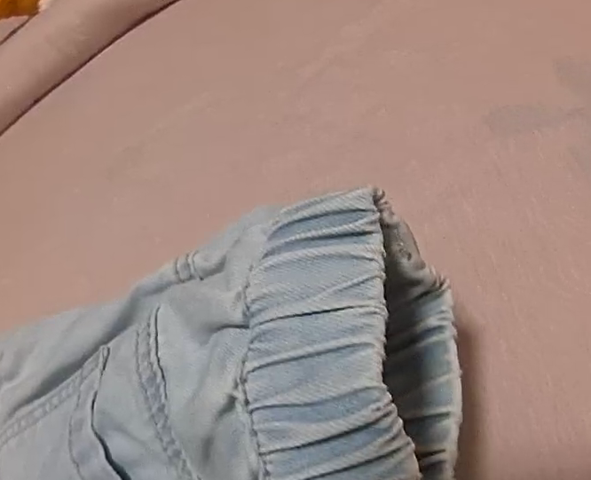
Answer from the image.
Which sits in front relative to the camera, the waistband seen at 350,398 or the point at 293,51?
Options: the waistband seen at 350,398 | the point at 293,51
the waistband seen at 350,398
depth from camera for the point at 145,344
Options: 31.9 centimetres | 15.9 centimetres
15.9 centimetres
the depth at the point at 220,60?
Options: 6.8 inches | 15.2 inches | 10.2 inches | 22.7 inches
15.2 inches
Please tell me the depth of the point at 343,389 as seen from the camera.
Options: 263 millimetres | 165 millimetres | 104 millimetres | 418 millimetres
104 millimetres
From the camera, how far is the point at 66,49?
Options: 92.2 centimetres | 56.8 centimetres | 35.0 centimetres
56.8 centimetres
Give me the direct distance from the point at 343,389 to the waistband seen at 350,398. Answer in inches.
0.1 inches
